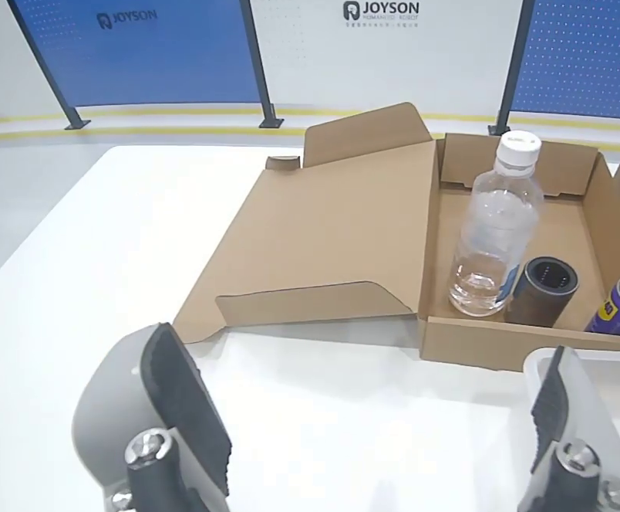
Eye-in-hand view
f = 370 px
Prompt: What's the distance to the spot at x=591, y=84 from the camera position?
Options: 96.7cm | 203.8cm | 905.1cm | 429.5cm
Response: 203.8cm

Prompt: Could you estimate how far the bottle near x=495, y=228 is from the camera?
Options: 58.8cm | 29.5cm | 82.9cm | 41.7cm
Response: 29.5cm

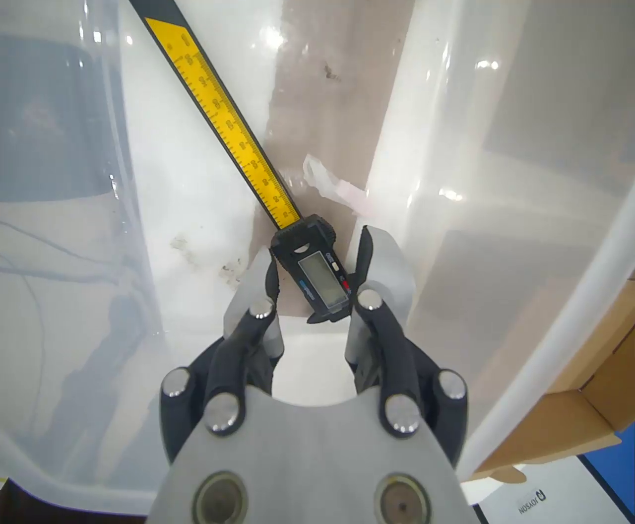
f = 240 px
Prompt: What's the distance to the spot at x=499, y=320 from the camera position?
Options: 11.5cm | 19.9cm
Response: 11.5cm

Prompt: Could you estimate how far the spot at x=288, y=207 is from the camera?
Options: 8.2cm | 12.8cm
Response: 12.8cm

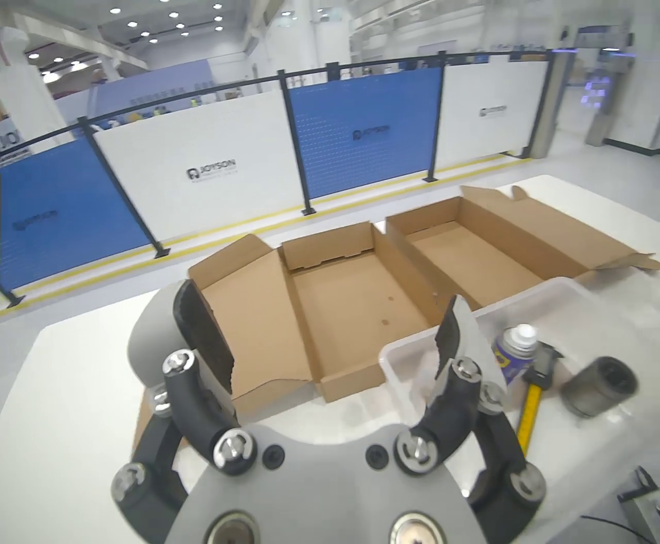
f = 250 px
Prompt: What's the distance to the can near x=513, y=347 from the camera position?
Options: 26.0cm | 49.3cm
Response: 26.0cm

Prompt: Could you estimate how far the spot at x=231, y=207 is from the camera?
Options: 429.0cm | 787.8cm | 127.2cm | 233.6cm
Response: 233.6cm

